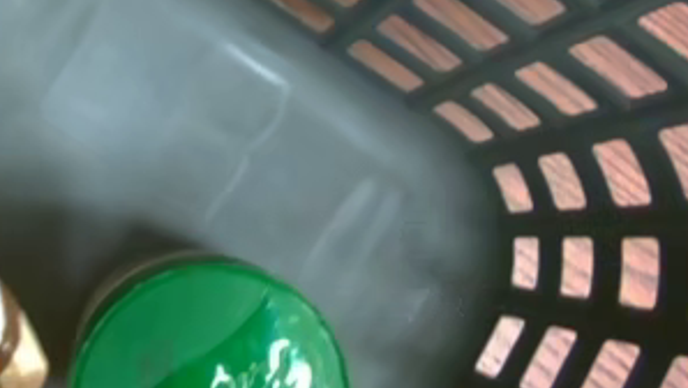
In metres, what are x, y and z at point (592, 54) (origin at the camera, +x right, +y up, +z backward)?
(0.059, 0.034, -0.196)

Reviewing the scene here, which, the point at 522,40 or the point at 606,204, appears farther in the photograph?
the point at 606,204

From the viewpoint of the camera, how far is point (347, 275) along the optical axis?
10.66 inches

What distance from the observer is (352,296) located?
0.889 ft

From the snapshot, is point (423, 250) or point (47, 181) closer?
point (47, 181)

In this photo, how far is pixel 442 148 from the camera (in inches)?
10.73

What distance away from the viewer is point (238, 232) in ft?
0.850

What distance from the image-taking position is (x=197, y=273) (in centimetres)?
17.1

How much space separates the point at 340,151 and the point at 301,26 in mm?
47

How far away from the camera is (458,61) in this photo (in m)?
0.226

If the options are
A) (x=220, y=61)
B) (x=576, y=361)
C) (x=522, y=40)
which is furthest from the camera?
(x=220, y=61)

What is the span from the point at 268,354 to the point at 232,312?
13mm

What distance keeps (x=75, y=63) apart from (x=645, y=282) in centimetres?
18.4

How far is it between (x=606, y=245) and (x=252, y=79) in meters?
0.122

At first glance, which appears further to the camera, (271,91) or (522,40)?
(271,91)

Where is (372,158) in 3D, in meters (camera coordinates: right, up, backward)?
(0.009, 0.013, -0.275)

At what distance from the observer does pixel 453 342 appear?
273 millimetres

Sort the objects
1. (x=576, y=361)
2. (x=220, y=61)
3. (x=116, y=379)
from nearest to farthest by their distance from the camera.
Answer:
(x=116, y=379) → (x=576, y=361) → (x=220, y=61)

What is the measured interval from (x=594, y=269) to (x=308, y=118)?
0.102m

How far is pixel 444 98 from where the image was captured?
250 mm

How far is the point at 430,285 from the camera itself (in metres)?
0.278

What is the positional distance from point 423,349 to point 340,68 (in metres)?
0.102

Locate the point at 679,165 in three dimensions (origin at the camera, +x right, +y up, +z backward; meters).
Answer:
(0.082, 0.007, -0.206)
